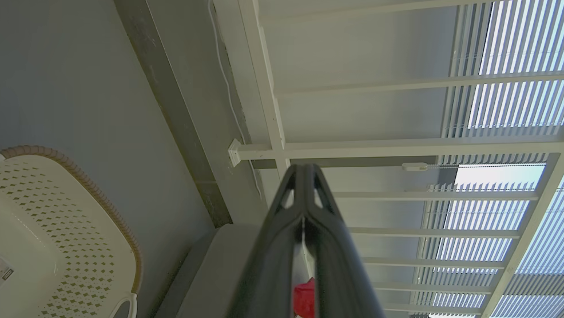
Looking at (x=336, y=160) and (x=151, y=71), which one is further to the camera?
(x=336, y=160)

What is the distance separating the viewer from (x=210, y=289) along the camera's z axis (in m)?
0.63

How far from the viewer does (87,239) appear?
43.9 centimetres

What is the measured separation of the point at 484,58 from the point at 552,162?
0.37 meters

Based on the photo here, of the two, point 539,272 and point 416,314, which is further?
point 416,314

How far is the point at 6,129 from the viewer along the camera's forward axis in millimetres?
397

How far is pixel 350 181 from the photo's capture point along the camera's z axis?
118.9 centimetres

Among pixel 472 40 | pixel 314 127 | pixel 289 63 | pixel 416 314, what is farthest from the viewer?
pixel 416 314

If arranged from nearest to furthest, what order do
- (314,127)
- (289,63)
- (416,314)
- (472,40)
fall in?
(472,40) → (289,63) → (314,127) → (416,314)

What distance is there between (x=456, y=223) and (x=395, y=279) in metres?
0.46

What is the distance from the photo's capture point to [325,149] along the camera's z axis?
874mm

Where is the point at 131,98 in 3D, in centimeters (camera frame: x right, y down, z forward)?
(-33.5, -13.5, 62.7)

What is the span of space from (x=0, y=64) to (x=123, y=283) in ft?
1.20

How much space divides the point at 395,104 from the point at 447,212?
0.47m

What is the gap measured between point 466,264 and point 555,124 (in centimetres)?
65.6

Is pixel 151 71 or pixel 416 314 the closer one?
pixel 151 71

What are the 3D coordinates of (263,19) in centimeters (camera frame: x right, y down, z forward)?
(-4.6, -34.7, 68.9)

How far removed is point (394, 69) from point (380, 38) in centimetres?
11.4

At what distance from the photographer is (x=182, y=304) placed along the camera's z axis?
0.61 meters

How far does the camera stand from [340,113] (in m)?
1.06

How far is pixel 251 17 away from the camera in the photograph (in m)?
0.68

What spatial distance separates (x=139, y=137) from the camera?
64.9 cm

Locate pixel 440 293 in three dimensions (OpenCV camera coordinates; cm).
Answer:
(74.7, 63.3, 127.5)
